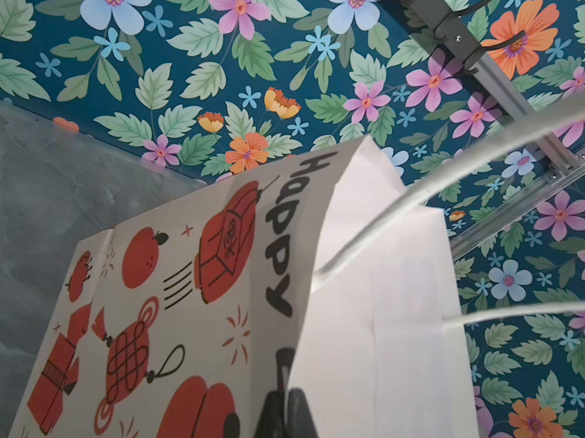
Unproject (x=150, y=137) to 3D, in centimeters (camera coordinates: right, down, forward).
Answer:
(-22.1, -11.8, 52.1)

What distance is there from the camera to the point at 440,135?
627 mm

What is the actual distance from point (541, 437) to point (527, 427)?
0.025 metres

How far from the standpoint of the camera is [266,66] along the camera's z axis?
483mm

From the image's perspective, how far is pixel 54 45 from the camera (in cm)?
41.4

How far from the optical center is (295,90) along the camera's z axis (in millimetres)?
516

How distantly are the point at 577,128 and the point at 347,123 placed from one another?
0.468 metres

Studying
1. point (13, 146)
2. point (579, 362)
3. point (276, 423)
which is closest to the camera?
point (276, 423)

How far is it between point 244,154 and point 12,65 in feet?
1.052

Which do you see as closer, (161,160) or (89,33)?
(89,33)

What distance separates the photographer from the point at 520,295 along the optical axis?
0.745m

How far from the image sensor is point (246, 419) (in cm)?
9.7

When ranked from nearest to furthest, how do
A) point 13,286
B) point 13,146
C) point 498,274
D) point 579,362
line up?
1. point 13,286
2. point 13,146
3. point 579,362
4. point 498,274

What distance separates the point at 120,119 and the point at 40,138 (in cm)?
10.4

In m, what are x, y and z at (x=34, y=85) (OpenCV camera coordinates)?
(-0.339, -0.165, 0.440)

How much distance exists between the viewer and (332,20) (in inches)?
17.88

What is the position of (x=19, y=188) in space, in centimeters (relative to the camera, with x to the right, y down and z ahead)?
(-30.5, -3.2, 37.4)

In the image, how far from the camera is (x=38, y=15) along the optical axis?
1.282 ft

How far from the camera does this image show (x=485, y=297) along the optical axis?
0.802 metres

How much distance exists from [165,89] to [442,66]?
1.371ft

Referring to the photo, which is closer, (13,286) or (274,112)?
(13,286)

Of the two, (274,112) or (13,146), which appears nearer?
(13,146)

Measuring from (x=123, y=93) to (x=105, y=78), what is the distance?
0.088ft
